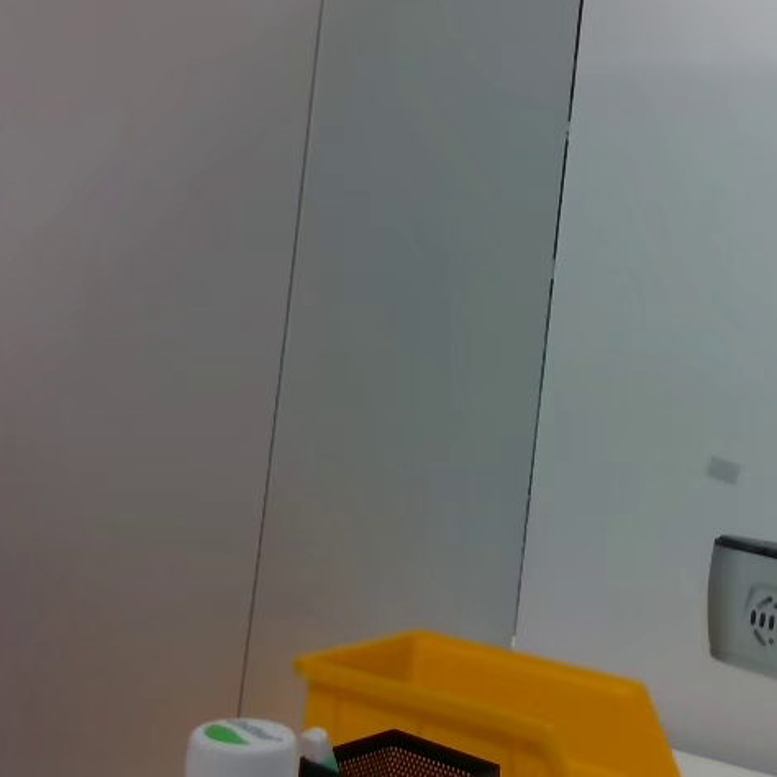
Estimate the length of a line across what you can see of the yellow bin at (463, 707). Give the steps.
Physical size ≈ 24.1 cm
Edge pixels: (297, 669), (668, 745)
Apparent size = √((668 − 297)² + (745 − 669)²) = 379 px
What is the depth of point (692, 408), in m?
0.975
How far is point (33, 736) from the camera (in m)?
0.540
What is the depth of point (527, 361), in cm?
100.8
